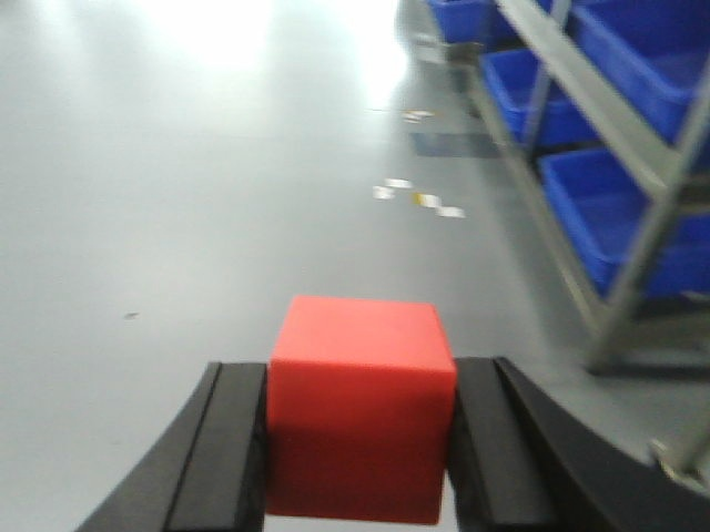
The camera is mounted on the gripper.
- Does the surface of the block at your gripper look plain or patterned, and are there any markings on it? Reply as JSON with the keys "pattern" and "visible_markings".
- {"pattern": "plain", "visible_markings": false}
- The surface at (311, 91) and the surface at (82, 304): which one is nearer to the camera?
- The surface at (82, 304)
- whats closer to the camera the surface at (357, 165) or the surface at (398, 508)
- The surface at (398, 508)
- How far back from the lens is the red cube at (359, 403)?
- 0.11 meters
- Between the surface at (699, 227) and the surface at (616, 204), what's closest to the camera?
- The surface at (699, 227)
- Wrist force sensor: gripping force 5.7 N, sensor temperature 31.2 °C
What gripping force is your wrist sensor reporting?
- My wrist sensor is reporting a gripping force of 5.7 N.
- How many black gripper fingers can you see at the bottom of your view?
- I can see two black gripper fingers.
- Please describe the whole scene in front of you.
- I can see a red block between the two black fingers of my gripper, above a smooth grey floor. On the right is a metal rack holding blue plastic bins. A few small pale and yellowish scraps lie on the floor further off, and bright light reflects from the floor at the top of the view.
